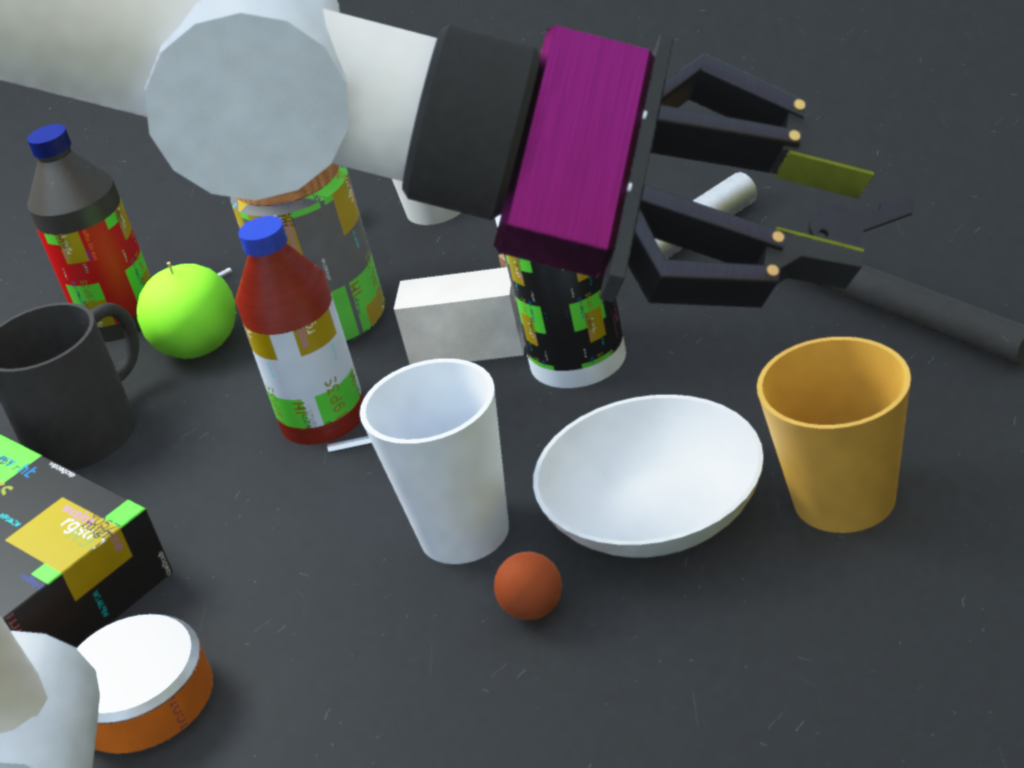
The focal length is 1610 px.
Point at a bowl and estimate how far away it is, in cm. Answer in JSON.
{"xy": [649, 474], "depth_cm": 103.2}
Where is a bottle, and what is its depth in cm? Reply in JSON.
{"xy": [296, 337], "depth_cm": 108.4}
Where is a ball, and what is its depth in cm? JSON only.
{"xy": [527, 585], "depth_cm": 92.8}
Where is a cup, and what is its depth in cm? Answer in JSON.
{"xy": [839, 457], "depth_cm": 91.4}
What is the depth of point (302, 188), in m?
1.153
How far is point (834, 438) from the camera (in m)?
0.903
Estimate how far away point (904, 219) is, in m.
1.220
